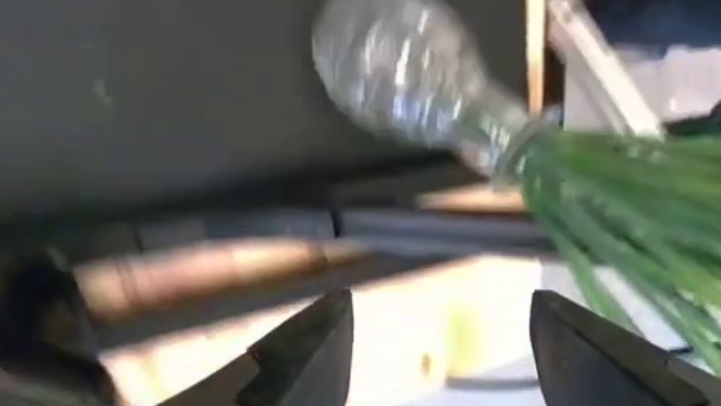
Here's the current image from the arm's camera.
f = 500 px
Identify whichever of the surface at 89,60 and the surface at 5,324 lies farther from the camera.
The surface at 89,60
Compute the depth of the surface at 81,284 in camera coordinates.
0.273 m
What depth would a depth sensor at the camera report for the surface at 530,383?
0.454 m
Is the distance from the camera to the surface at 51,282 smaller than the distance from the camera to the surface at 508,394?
Yep
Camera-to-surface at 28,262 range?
0.263 m
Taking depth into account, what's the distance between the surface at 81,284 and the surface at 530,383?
0.382 m
